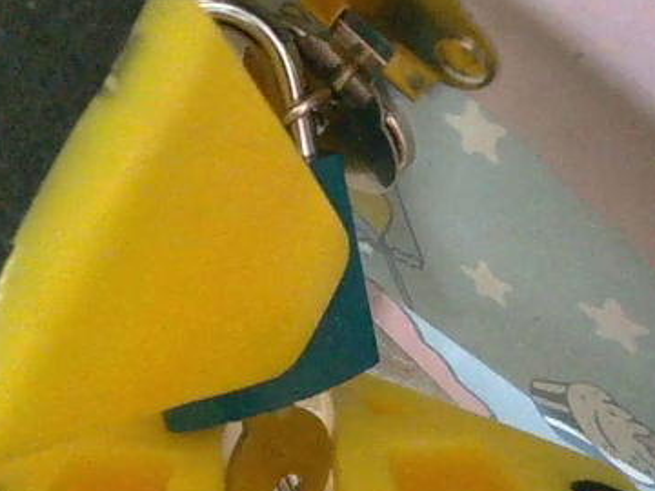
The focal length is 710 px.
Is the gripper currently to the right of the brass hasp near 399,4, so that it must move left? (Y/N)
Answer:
N.
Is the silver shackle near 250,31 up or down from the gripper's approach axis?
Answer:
up
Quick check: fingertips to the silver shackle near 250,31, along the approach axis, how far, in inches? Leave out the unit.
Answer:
0.4
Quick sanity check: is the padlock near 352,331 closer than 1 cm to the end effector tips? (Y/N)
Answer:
N.
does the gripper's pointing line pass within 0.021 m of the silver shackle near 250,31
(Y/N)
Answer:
N.
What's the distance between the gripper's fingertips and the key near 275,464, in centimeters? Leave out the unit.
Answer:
1.3
